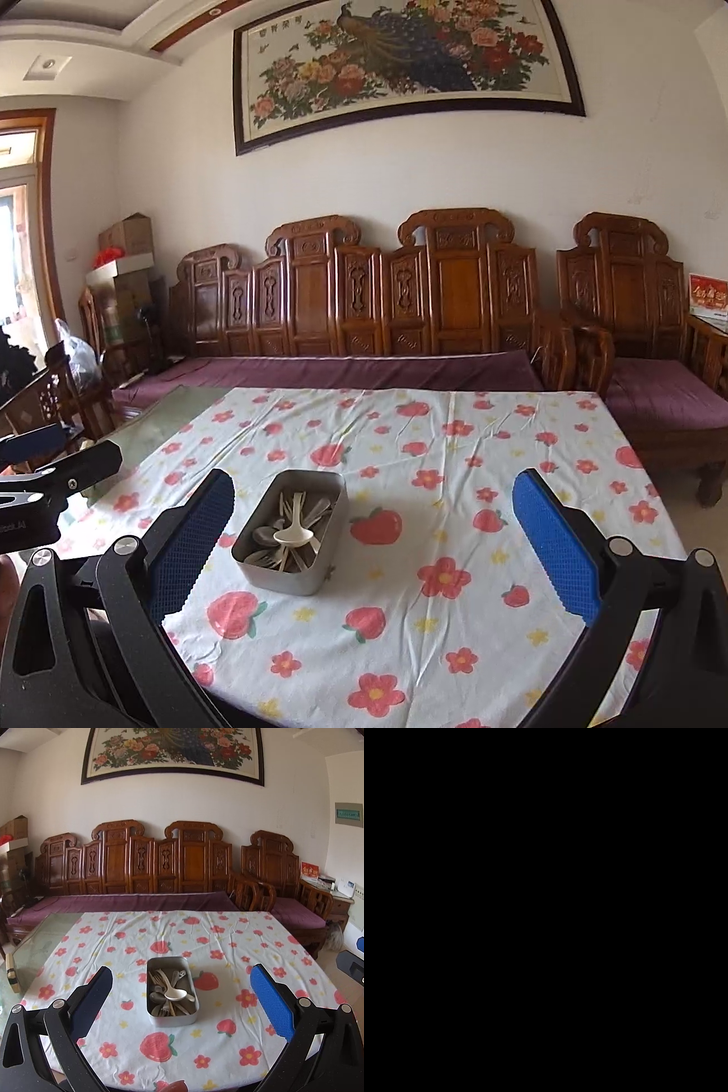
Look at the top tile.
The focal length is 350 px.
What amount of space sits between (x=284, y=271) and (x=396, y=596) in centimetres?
161.0

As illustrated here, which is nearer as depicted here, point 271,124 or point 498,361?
point 498,361

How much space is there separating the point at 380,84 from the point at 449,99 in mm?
339

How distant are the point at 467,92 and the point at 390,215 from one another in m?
0.741

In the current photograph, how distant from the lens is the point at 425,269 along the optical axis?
148.3 centimetres

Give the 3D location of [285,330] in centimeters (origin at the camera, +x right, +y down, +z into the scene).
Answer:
(-40.0, -17.5, 173.3)

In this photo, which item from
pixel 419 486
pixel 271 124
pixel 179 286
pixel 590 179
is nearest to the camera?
pixel 419 486

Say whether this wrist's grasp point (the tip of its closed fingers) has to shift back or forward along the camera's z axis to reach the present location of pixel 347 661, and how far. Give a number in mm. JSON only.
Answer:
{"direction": "forward", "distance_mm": 146}

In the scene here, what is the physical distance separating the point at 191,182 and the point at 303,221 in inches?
35.57

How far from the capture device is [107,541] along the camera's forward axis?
0.441m

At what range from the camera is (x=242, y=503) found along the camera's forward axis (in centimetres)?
55.6

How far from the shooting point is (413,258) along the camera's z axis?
1.498 m

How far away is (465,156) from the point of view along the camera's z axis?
4.333ft

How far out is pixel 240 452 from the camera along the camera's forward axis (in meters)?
0.717

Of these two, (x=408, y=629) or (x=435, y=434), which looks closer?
(x=408, y=629)

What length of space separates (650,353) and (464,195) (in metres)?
1.125

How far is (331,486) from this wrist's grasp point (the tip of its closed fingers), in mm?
453

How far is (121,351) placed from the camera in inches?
64.31

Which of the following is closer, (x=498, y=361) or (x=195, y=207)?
(x=498, y=361)

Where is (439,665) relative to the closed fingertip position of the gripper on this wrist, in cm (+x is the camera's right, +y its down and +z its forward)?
(7.4, 28.0, 13.0)

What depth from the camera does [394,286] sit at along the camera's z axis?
60.56 inches

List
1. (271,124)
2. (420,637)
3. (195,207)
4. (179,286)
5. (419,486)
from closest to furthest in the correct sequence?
(420,637) < (419,486) < (271,124) < (195,207) < (179,286)

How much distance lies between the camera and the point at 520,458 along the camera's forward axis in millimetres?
584

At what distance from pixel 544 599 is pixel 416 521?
232 mm

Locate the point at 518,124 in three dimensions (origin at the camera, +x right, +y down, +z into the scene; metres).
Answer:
(0.694, -1.104, 1.182)

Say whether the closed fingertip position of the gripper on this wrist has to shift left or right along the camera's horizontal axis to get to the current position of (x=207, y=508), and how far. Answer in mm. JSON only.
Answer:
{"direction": "left", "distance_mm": 55}

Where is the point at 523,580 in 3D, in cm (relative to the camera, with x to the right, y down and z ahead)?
(20.3, 27.6, 34.4)
